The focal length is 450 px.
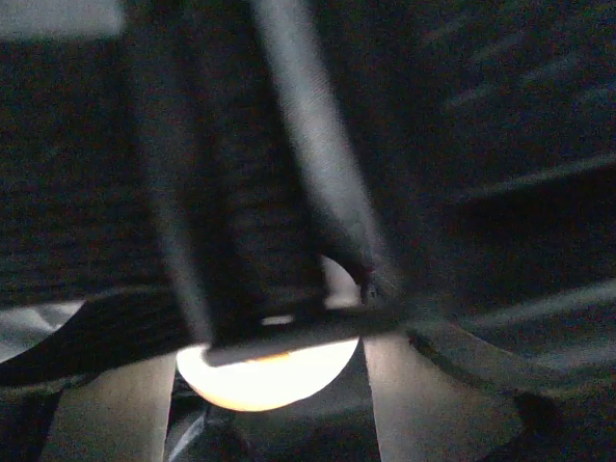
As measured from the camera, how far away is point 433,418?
75mm

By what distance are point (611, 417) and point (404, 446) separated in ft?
0.190

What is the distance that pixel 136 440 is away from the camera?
0.285 feet

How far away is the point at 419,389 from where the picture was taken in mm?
82

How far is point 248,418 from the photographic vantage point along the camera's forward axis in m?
0.209

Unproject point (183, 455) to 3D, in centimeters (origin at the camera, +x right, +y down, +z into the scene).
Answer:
(-5.7, 10.3, 20.1)

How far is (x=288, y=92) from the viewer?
87 mm

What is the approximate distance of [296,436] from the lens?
207 millimetres

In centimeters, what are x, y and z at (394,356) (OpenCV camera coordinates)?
(1.9, 2.7, 9.9)

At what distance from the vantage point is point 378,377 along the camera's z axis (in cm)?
11.5

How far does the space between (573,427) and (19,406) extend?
5.9 cm

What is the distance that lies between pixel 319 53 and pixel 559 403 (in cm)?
6.9

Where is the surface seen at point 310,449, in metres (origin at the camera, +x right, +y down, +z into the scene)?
(0.001, 0.099, 0.203)

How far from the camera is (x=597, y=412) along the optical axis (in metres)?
0.043

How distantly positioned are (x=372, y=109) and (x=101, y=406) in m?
0.074

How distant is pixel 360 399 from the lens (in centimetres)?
20.5
